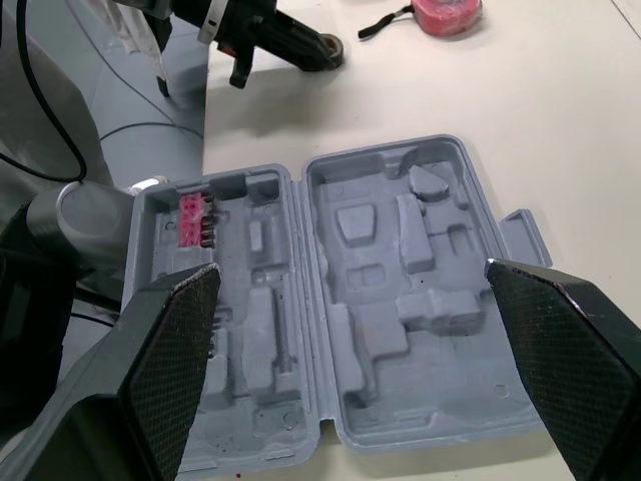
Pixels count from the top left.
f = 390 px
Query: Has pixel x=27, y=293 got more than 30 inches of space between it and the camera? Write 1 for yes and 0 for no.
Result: 0
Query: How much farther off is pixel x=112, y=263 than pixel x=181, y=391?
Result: 13.0 inches.
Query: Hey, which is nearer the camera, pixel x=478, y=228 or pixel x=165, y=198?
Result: Pixel x=478, y=228.
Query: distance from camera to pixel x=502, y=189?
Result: 11.1 inches.
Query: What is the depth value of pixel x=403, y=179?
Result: 11.5 inches.
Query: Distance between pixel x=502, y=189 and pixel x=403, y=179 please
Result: 2.8 inches.
